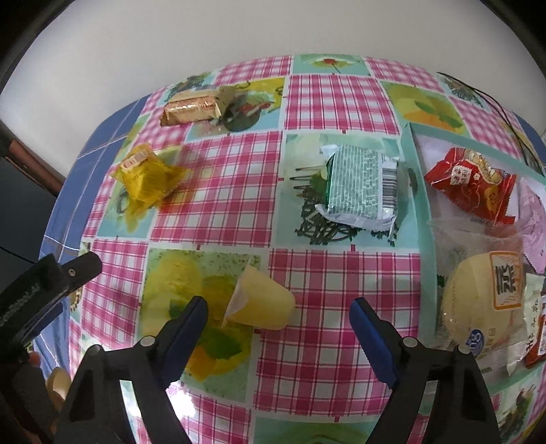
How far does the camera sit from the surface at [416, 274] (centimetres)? It's 12.8 centimetres away.
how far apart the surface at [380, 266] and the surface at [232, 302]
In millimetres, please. approx 103 millimetres
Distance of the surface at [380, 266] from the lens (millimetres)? 136 millimetres from the camera.
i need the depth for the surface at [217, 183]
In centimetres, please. The depth is 18.7 centimetres.
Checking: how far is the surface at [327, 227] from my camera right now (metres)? Roughly 0.154 metres.
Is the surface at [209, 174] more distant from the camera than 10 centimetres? yes
